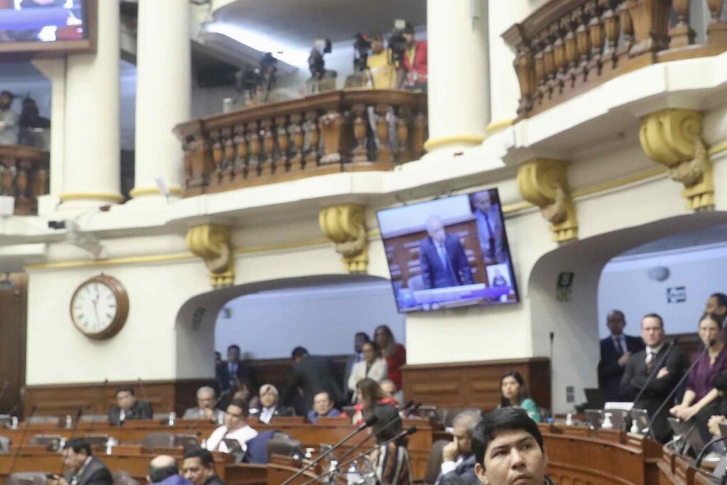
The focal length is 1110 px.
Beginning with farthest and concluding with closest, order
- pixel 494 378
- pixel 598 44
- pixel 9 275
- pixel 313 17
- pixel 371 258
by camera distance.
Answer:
pixel 9 275 > pixel 313 17 > pixel 371 258 > pixel 494 378 > pixel 598 44

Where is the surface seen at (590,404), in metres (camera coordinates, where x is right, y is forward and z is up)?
(1.62, 7.77, -1.16)

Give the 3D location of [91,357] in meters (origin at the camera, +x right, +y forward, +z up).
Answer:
(-2.69, 11.92, -1.16)

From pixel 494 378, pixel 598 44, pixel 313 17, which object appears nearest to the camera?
pixel 598 44

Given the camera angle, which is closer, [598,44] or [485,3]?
[598,44]

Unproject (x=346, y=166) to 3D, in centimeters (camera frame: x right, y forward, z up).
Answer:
(-12, 969, 65)

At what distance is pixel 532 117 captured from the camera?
7.29 m

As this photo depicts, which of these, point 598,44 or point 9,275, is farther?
point 9,275

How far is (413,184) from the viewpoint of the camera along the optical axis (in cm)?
909

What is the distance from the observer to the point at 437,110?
8.87m

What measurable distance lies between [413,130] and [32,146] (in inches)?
209

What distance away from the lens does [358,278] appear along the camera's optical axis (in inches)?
526

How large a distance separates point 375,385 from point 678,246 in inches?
193

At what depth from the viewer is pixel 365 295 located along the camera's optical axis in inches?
583

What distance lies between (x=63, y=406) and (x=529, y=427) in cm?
964

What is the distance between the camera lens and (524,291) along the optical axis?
27.1 ft

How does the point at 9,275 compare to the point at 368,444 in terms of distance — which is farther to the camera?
the point at 9,275

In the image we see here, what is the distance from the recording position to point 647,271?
39.9 feet

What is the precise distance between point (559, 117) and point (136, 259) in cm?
609

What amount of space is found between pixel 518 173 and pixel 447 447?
8.23 ft

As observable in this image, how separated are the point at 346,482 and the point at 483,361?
116 inches

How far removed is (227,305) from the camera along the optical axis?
49.9 ft

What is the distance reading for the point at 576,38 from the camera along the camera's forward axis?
692 centimetres
